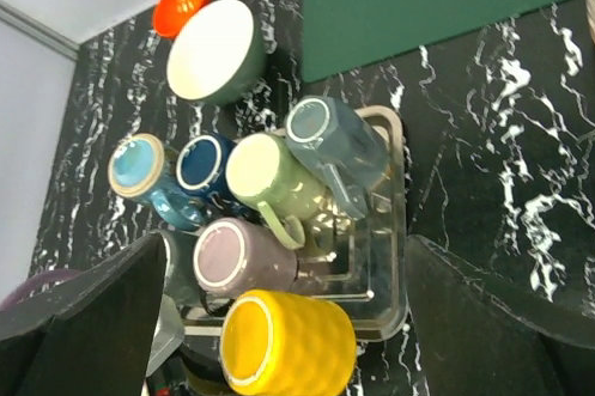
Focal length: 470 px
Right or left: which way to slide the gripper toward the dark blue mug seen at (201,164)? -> left
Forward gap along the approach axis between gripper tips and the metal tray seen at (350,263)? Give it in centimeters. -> approximately 18.0 cm
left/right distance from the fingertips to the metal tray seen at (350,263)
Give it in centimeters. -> right by 6.8 cm
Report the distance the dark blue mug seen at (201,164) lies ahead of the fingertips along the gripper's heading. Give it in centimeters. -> approximately 30.0 cm
